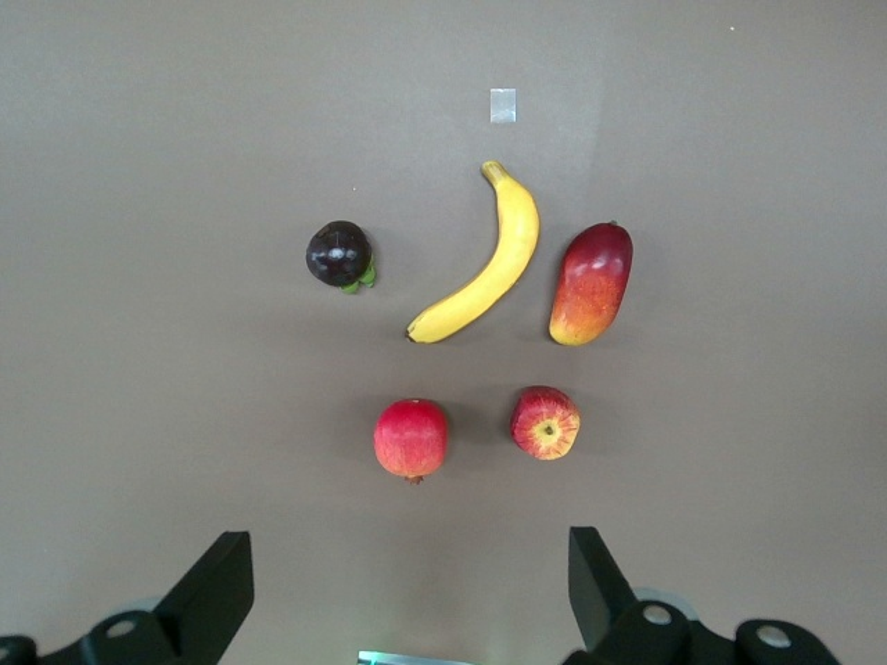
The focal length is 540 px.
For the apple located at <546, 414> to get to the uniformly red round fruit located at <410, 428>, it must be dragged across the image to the left.
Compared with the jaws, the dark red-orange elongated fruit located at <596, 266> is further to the right in the image.
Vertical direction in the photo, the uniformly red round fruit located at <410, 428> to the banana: up.
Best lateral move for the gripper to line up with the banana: right.
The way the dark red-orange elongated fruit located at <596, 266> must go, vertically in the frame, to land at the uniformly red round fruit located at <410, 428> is down.
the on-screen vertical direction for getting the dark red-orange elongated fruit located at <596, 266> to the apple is down
